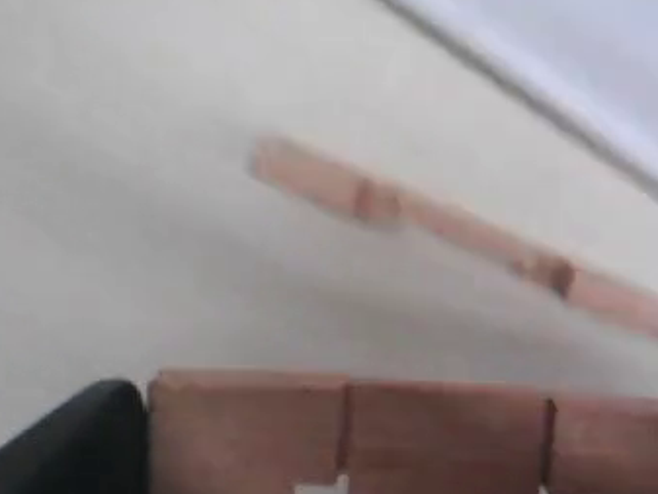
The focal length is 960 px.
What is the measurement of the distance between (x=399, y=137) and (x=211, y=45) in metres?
0.038

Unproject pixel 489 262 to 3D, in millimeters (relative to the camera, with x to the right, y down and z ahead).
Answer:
(30, 3, 181)

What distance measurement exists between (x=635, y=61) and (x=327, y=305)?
0.074 m

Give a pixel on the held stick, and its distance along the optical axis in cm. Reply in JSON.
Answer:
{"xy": [450, 475], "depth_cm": 11.5}

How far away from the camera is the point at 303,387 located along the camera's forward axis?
0.116 m

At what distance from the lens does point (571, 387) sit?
184 millimetres

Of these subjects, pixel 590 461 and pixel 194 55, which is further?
pixel 194 55

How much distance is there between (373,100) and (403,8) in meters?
0.018

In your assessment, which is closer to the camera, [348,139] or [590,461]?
[590,461]

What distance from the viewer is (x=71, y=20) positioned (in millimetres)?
180

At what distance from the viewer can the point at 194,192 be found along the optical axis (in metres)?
0.183

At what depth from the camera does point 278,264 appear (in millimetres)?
184

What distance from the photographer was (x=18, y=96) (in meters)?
0.182

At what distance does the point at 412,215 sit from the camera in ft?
0.594

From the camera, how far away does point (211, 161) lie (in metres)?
0.182

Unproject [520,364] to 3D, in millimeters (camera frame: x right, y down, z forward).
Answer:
(37, 23, 184)
